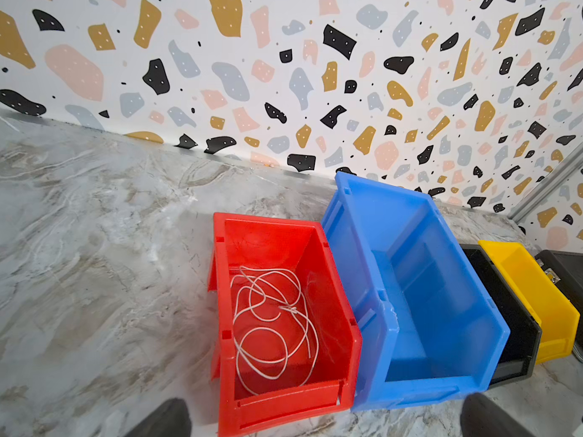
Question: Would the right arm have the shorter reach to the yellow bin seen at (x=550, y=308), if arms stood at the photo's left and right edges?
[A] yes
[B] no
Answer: A

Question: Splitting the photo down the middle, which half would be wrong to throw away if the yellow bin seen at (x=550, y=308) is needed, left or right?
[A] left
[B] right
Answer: B

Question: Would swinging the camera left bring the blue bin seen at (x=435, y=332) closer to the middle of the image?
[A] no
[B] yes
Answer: A

